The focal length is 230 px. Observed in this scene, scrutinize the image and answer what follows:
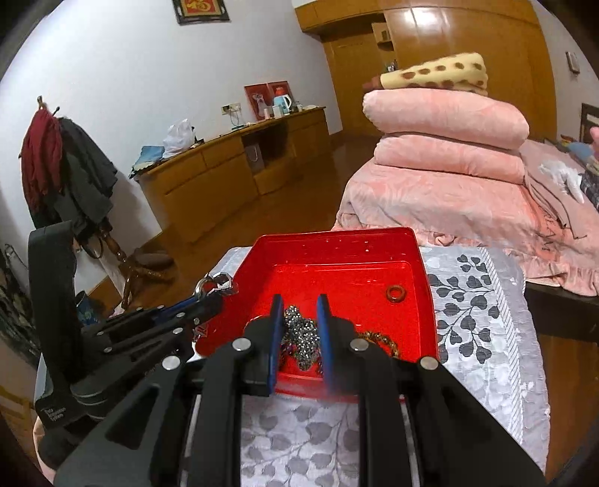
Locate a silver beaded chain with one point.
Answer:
(303, 333)

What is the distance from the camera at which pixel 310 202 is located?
173.3 cm

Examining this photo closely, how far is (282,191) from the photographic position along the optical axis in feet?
6.621

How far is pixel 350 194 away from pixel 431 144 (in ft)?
1.182

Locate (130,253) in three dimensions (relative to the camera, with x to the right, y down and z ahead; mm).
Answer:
(-1385, 58, 1499)

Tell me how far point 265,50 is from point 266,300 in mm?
3010

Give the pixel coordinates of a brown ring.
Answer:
(396, 293)

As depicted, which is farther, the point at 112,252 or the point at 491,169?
the point at 112,252

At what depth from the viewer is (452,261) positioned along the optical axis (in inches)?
12.30

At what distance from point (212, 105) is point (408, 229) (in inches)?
87.33

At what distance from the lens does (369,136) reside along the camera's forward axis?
3.330 m

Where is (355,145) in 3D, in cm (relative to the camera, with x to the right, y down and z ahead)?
(76.7, -140.7, 295.5)

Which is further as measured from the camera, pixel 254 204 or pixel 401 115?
pixel 254 204

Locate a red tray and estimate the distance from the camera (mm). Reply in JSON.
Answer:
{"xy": [337, 244], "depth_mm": 356}

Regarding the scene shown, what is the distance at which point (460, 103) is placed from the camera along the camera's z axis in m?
0.514

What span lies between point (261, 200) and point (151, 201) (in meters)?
0.930

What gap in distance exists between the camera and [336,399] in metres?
0.201

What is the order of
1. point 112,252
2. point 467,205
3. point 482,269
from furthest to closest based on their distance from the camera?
point 112,252, point 467,205, point 482,269

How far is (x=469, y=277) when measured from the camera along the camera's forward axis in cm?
27.8

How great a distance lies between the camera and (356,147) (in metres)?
2.861
